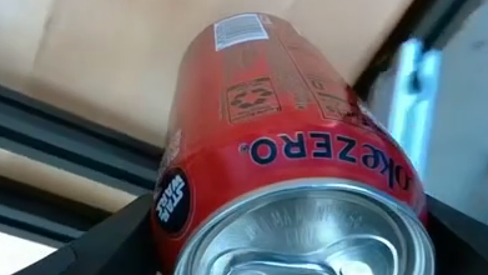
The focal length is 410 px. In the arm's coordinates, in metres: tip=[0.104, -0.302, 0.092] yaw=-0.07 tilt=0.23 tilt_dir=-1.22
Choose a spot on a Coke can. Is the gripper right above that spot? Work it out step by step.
Coke can: pixel (295, 246)
Where the gripper would land: (268, 210)
Gap right in the image ≈ 0.000 m
Gap up in the image ≈ 0.016 m (as if seen from straight overhead; perspective puts the point's pixel below the landing spot)
Image right, in the arm's axes = (cos(yaw), sin(yaw)) = (cos(-0.07), sin(-0.07)) = (0.998, -0.070)
Image up, in the arm's axes = (-sin(yaw), cos(yaw)) = (0.070, 0.998)
Move = gap right * image right + gap up * image up = 0.000 * (0.998, -0.070) + 0.016 * (0.070, 0.998) = (0.001, 0.016) m
New position = tip + move = (0.104, -0.302) + (0.001, 0.016) = (0.105, -0.286) m
Distance to move = sqrt(0.001^2 + 0.016^2) = 0.016 m
Lined up (within 0.02 m)? 0.016 < 0.02, so yes
